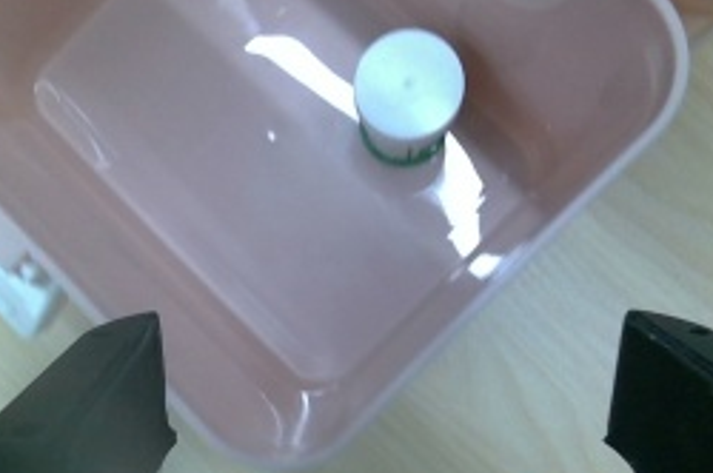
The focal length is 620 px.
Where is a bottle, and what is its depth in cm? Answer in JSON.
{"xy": [409, 95], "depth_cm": 22.3}
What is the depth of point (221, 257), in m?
0.28
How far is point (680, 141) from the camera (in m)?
0.27
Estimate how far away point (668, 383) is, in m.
0.08
